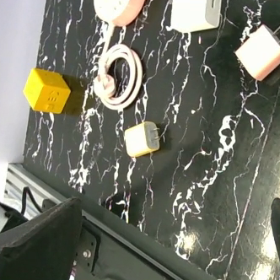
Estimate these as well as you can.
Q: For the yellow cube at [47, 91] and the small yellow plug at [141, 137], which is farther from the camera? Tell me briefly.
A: The yellow cube, by depth.
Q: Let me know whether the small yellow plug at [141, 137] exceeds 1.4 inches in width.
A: yes
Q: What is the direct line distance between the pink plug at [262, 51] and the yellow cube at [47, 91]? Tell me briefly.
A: They're about 16.7 inches apart.
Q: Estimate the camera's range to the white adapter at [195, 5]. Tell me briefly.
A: Close to 16.0 inches.
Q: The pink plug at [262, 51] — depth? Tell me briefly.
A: Depth: 13.8 inches.
